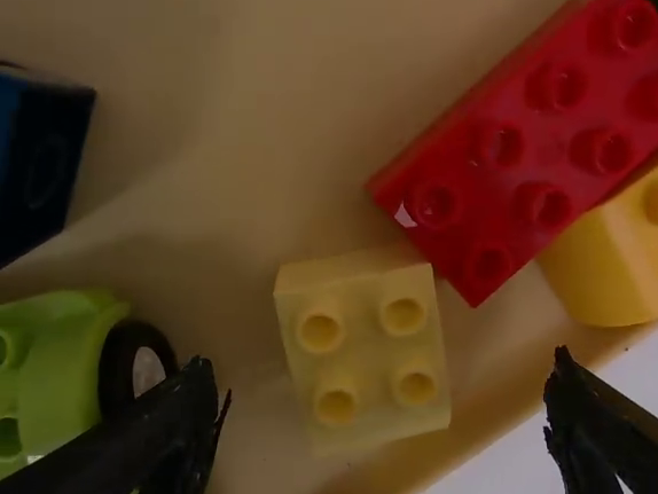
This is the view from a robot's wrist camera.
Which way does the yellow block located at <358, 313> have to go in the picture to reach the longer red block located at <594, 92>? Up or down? up
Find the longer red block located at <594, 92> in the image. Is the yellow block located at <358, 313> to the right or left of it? left
